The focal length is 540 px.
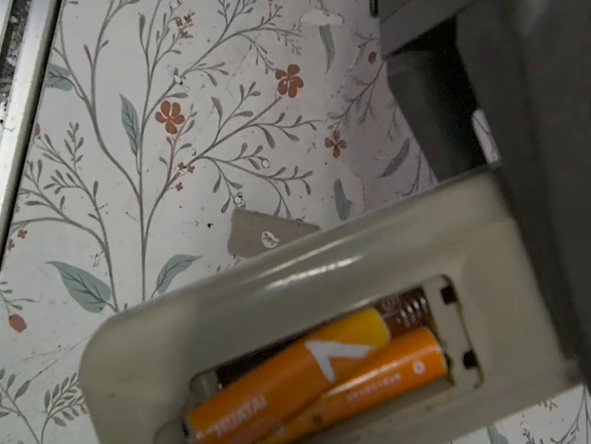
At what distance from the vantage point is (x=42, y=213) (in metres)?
0.252

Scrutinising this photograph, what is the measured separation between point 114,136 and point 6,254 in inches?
2.90

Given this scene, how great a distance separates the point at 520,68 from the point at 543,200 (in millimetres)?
24

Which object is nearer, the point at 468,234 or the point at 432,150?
the point at 468,234

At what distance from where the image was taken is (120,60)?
0.892 feet

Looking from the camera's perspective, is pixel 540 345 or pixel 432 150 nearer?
pixel 540 345

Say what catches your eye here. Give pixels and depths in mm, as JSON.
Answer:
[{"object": "remote control", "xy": [323, 270], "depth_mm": 109}]

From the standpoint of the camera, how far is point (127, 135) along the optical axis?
0.893ft

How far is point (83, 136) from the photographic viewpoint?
0.262 m

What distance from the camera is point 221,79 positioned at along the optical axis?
0.298m

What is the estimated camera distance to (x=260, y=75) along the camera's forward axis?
1.016 ft

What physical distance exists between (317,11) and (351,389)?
26.8 centimetres

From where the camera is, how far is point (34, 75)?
25.3 centimetres

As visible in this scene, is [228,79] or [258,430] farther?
[228,79]

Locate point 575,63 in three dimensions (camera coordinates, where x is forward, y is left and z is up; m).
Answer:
(0.091, -0.046, 0.025)

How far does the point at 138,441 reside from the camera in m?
0.105

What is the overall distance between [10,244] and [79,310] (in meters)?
0.044

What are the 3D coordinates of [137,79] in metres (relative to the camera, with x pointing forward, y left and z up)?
(0.276, 0.085, 0.071)
